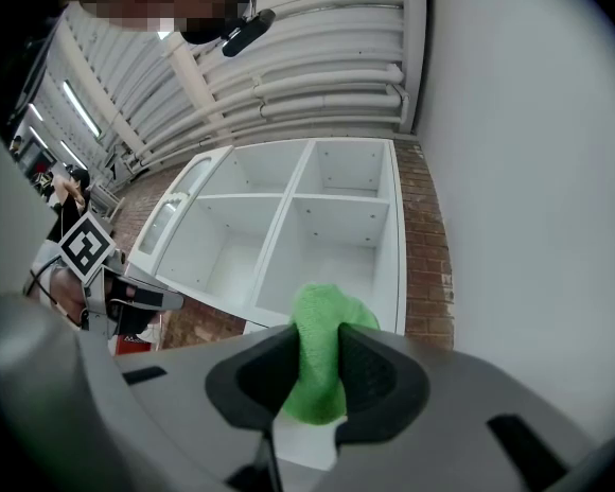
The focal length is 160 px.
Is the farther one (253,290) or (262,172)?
(262,172)

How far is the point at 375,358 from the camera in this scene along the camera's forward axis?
0.061 metres

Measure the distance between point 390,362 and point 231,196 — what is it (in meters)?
0.569

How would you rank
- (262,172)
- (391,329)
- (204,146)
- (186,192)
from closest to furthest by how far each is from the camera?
(391,329), (186,192), (262,172), (204,146)

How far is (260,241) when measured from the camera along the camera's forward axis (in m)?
0.692

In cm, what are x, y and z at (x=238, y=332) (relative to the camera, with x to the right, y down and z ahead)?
(-29.3, 35.8, 60.0)

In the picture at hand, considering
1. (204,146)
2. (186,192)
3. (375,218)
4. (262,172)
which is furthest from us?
(204,146)

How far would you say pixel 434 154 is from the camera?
702mm

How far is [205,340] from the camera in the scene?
2.012ft

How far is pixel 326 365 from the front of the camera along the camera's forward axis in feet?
0.289

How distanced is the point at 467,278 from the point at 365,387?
2.102 ft

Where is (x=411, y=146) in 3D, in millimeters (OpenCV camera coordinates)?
(749, -730, 917)

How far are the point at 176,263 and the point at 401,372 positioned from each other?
2.290 ft

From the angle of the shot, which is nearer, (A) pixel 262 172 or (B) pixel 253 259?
(B) pixel 253 259

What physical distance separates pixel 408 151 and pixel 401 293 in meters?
1.120

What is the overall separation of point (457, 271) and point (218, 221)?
1.028 metres

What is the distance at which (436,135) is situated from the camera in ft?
2.146

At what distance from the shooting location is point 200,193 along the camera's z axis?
22.69 inches

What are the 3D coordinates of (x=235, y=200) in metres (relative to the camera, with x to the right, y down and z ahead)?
(-0.242, -0.151, 0.510)

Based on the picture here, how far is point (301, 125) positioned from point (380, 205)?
115.6 centimetres

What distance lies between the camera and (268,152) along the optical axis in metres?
0.663

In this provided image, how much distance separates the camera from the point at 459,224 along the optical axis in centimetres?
48.8

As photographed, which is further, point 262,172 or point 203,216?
point 262,172
